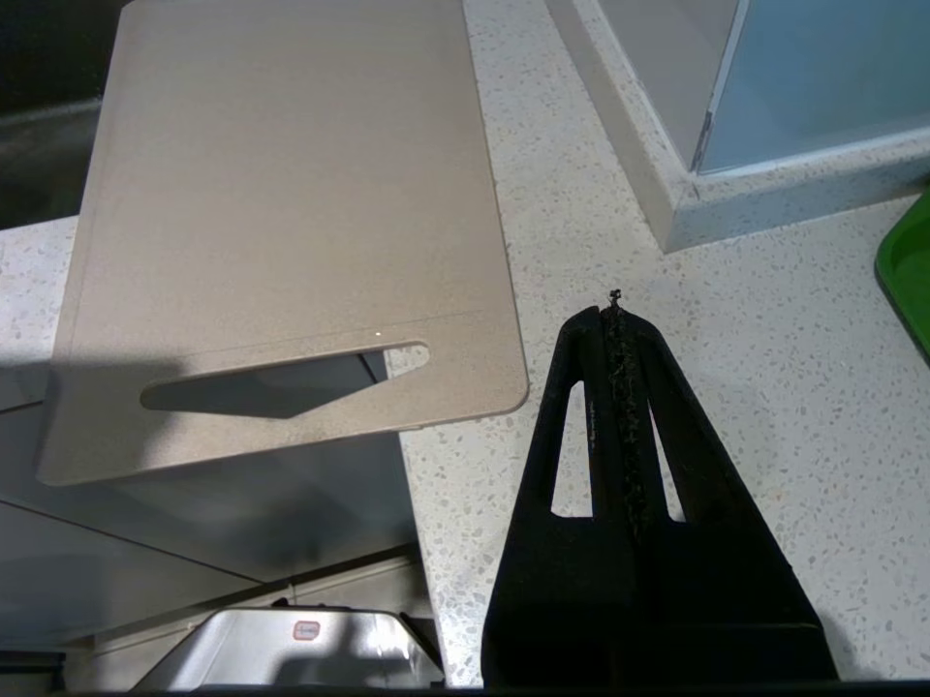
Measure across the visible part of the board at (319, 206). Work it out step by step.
Real size ≈ 24.4 cm
Edges: (73, 247), (492, 178)
Size in pixels = √((492 − 73)² + (247 − 178)²) = 425 px
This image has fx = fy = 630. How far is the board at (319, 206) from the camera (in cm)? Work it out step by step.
Distance = focal length × real size / size in pixels = 630 × 24.4 / 425 = 36.2 cm
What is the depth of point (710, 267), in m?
0.363
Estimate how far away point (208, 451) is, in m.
0.304
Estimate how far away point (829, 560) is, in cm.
29.0
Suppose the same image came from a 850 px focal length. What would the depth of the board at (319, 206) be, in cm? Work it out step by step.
Distance = focal length × real size / size in pixels = 850 × 24.4 / 425 = 48.8 cm
